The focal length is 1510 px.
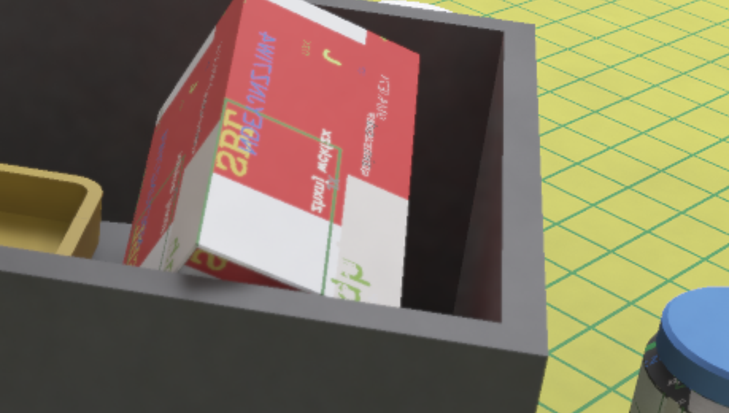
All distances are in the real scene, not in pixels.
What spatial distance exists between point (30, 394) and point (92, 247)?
0.362ft

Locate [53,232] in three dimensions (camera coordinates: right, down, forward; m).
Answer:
(-0.117, 0.010, 0.565)

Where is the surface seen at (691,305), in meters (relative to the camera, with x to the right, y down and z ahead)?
(0.129, 0.039, 0.603)

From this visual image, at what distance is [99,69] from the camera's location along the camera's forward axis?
674 millimetres

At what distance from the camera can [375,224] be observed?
0.482 meters

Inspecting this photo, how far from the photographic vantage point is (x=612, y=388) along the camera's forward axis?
72.7 centimetres

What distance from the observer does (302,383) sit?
1.460 ft

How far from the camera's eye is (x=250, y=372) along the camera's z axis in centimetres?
44.5

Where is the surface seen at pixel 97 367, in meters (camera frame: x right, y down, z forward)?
(-0.080, 0.048, 0.449)

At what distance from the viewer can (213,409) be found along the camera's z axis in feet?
1.484

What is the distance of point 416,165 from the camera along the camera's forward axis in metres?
0.684

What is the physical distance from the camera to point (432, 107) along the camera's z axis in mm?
670

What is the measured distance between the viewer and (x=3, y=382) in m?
0.454
